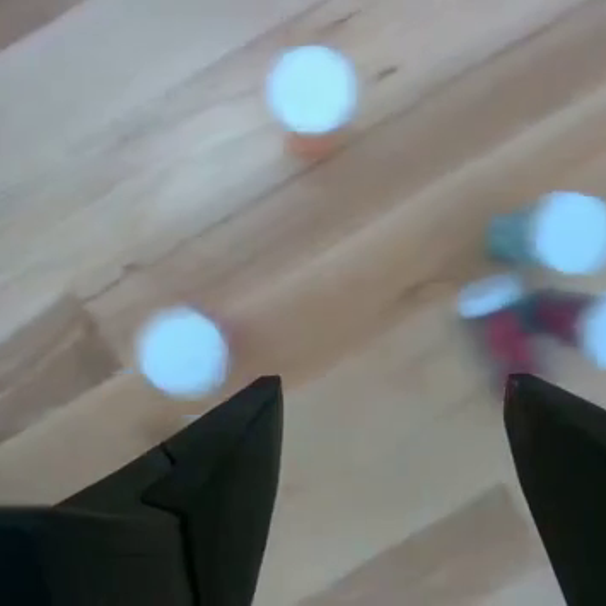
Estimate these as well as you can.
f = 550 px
**How wide is the white cap at (313,75) from the gripper's point of view? Tell me briefly.**
Measured across, the white cap at (313,75) comes to 2.7 cm.

**Depth reading at the white cap at (313,75)? Tell me briefly.**
The camera sees the white cap at (313,75) at a depth of 16.6 cm.

